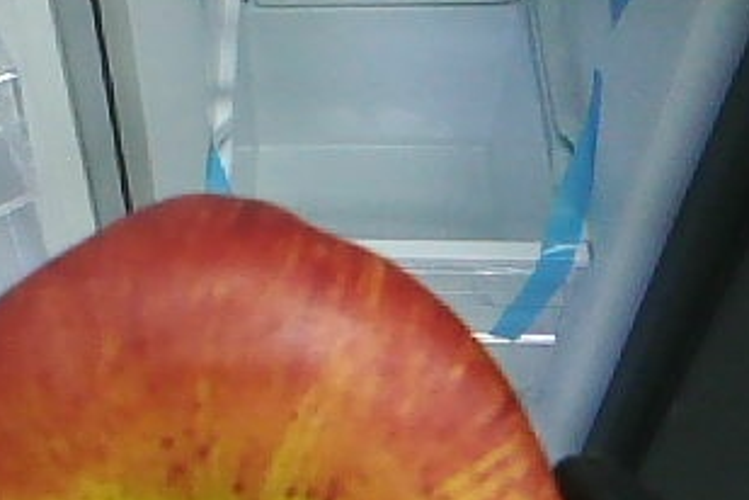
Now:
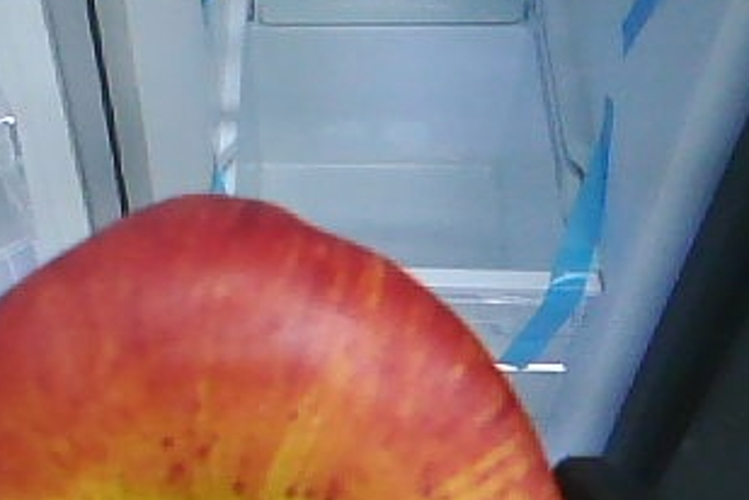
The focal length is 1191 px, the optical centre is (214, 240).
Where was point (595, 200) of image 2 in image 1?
[584, 172]
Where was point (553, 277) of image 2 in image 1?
[544, 249]
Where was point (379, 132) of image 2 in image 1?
[373, 112]
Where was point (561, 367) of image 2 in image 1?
[552, 339]
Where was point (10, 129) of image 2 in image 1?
[13, 86]
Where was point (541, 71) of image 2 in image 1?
[532, 50]
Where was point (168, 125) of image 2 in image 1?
[165, 96]
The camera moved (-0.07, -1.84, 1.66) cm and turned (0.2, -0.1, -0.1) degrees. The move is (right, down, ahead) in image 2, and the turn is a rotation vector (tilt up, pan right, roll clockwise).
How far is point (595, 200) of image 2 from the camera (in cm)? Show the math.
Same point in image 1: (584, 172)
Lens distortion: small
Corrected for the turn = (584, 172) rotated by (-0.2, 0.1, 0.1) degrees = (586, 177)
Shift in y = 177 − 200 = -23 px
Pixels from centre = 177 − 240 = -63 px
Depth = (focal length × move down − pixels from centre × move ahead) ÷ shift = (1191 × (-1.84) − (-63) × 1.66) ÷ (-23) = (-2191.44 − (-104.58)) ÷ (-23) = -2086.86 ÷ (-23) = 90.7 cm
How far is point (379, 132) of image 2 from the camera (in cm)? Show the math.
Same point in image 1: (373, 112)
Lens distortion: small
Corrected for the turn = (373, 112) rotated by (-0.2, 0.1, 0.1) degrees = (375, 116)
Shift in y = 116 − 132 = -16 px
Pixels from centre = 116 − 240 = -124 px
Depth = (focal length × move down − pixels from centre × move ahead) ÷ shift = (1191 × (-1.84) − (-124) × 1.66) ÷ (-16) = (-2191.44 − (-205.84)) ÷ (-16) = -1985.6 ÷ (-16) = 124.1 cm
